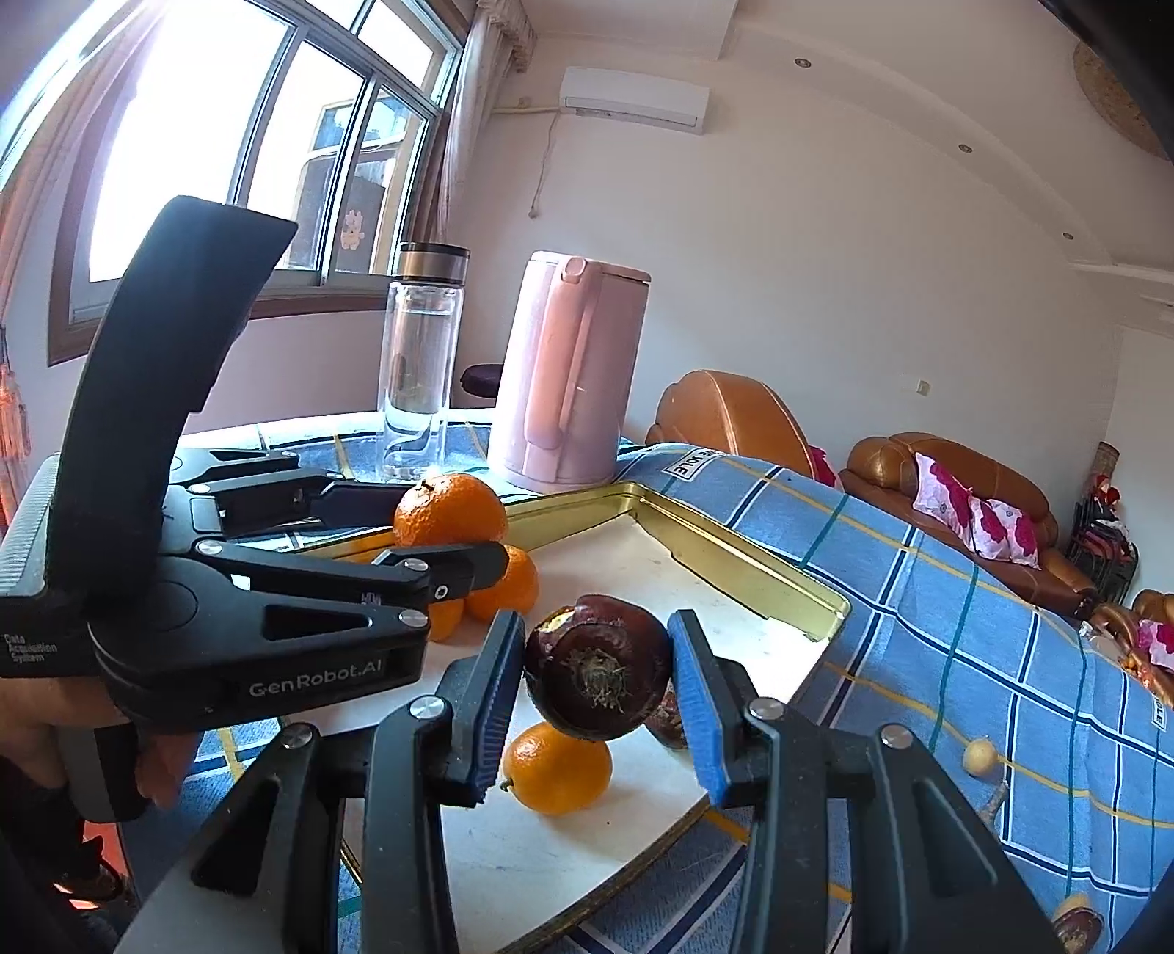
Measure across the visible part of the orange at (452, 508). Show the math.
True size ≈ 4.2 cm
Endpoints: (394, 512), (503, 505)
Apparent size = √((503 − 394)² + (512 − 505)²) = 109 px
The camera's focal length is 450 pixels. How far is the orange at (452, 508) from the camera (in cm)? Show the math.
Depth = focal length × true size ÷ apparent size = 450 × 4.2 ÷ 109 = 17.3 cm
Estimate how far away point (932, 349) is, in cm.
207.6
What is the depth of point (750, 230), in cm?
200.2
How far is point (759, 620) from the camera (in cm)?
28.7
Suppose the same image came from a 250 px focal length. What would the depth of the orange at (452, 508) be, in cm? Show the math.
Depth = focal length × true size ÷ apparent size = 250 × 4.2 ÷ 109 = 9.6 cm
